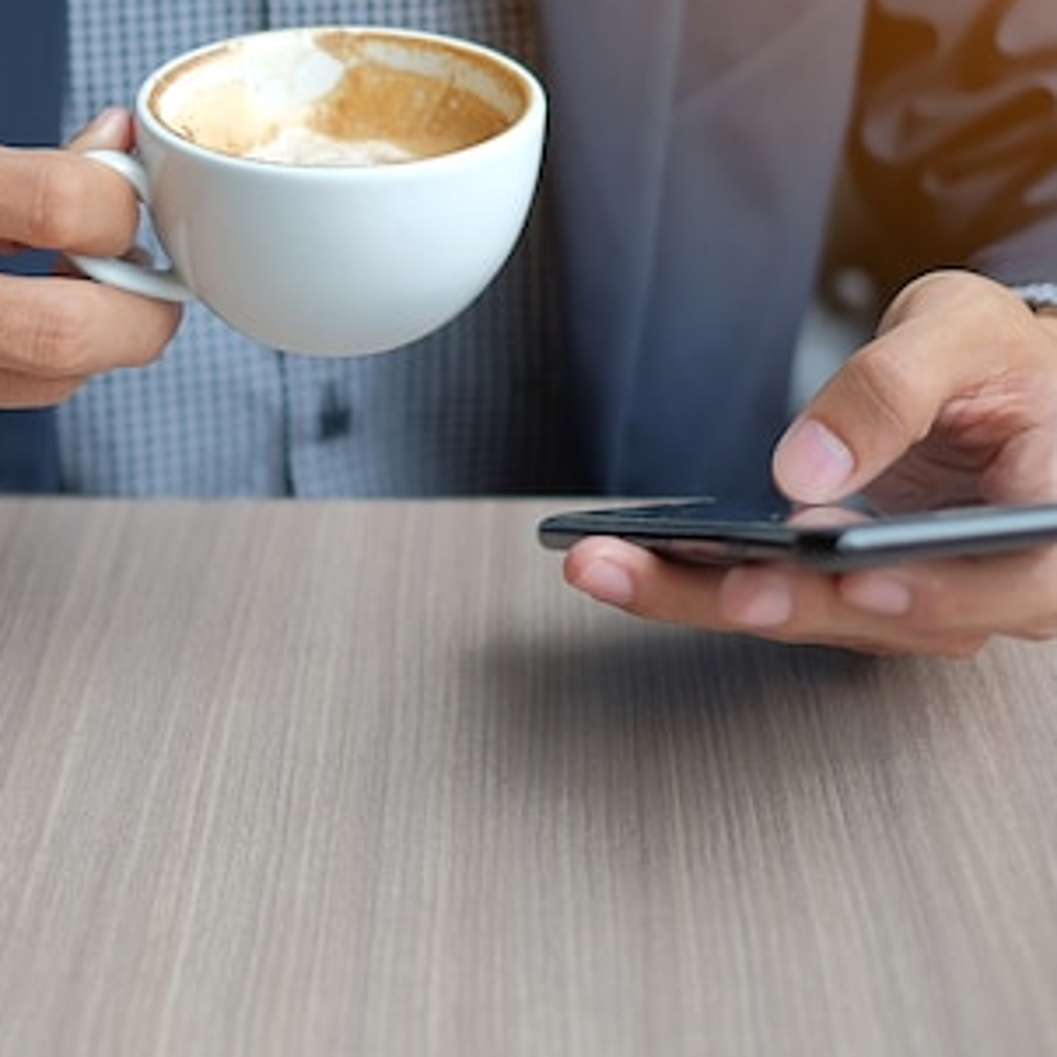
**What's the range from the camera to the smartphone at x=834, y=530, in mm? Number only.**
755

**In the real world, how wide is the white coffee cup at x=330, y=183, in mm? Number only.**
79

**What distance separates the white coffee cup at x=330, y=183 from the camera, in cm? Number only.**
76.5

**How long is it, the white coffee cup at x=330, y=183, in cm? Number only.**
11.5

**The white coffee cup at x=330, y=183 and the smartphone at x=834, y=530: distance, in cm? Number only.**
14.0

